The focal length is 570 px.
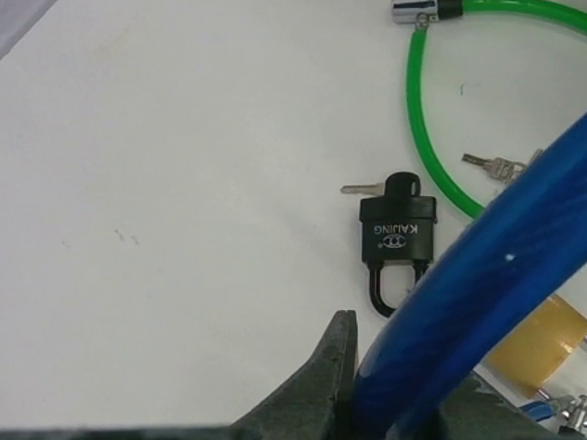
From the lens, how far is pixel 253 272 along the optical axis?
0.46 m

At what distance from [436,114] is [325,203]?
0.11 m

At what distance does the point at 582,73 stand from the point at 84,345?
45.3 centimetres

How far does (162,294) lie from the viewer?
48.4cm

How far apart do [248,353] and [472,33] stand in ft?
1.03

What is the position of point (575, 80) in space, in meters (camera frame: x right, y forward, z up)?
(0.220, 0.421, 0.110)

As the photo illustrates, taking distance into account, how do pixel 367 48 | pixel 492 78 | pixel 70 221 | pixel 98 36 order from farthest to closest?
1. pixel 98 36
2. pixel 70 221
3. pixel 367 48
4. pixel 492 78

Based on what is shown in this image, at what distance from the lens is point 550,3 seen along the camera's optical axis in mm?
431

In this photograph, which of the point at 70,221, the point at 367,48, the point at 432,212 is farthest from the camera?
the point at 70,221

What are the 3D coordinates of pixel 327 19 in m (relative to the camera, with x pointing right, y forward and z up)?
(0.032, 0.515, 0.176)

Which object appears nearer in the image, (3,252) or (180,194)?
(180,194)

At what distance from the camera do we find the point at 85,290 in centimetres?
50.9

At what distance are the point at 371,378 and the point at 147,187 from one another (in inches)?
17.97

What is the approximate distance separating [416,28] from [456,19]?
38 millimetres

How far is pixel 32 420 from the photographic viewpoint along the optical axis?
487 mm

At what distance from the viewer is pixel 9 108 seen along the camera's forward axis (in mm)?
602

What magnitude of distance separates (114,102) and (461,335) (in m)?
0.53

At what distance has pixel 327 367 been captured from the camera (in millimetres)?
103

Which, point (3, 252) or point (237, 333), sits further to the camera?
point (3, 252)

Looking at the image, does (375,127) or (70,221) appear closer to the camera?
(375,127)

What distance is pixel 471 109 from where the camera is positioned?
0.44 meters

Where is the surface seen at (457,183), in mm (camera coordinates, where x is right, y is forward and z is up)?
(126, 429, 28)

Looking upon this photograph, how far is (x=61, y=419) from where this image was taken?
47.9 centimetres
